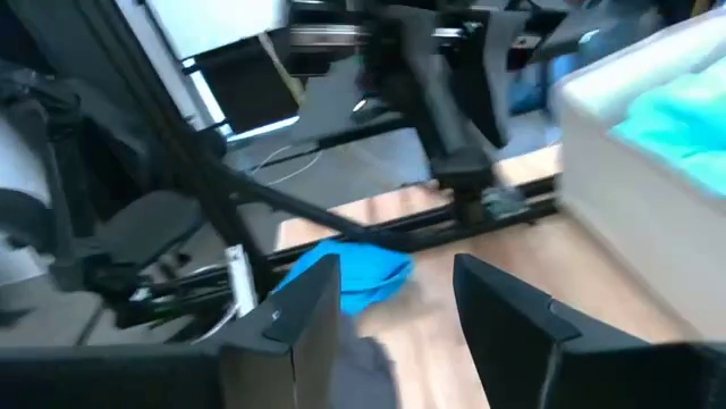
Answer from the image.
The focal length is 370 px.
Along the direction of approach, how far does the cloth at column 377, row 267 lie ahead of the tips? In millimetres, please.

384 mm

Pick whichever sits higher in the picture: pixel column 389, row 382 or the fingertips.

the fingertips

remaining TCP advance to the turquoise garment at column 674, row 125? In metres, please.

0.295 m

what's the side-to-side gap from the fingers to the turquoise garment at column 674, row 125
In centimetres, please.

31.2 cm right

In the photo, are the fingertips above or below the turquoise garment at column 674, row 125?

below

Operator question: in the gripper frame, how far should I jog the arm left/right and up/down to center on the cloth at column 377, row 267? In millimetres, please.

1 mm right / 221 mm down

